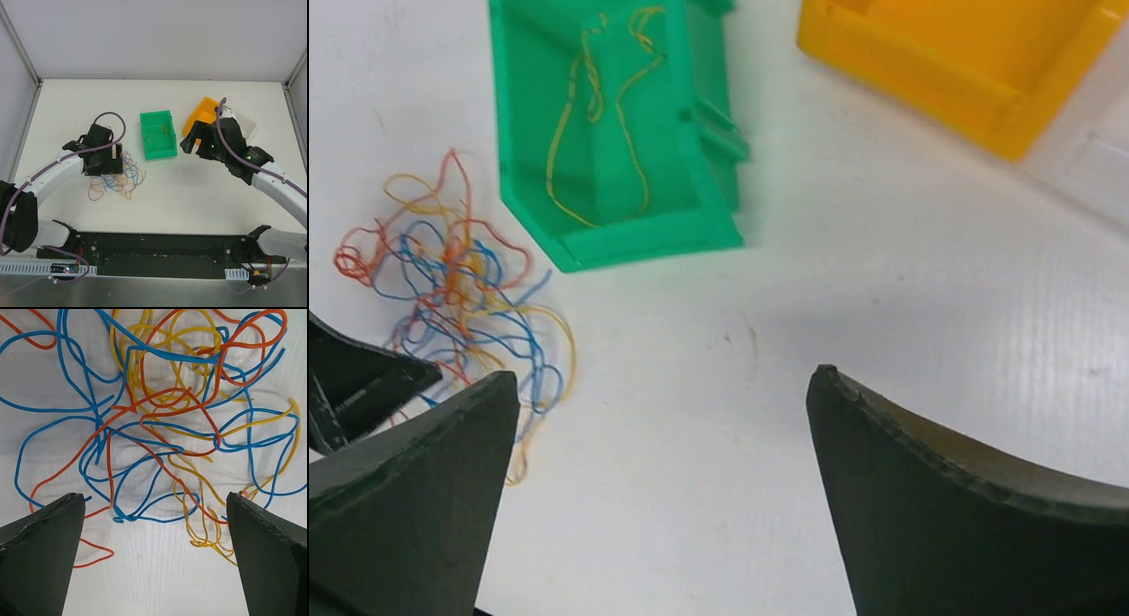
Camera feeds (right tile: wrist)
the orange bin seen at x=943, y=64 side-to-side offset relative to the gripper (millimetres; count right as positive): 120
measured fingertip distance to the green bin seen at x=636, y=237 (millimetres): 175
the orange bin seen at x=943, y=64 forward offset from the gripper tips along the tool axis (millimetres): 144
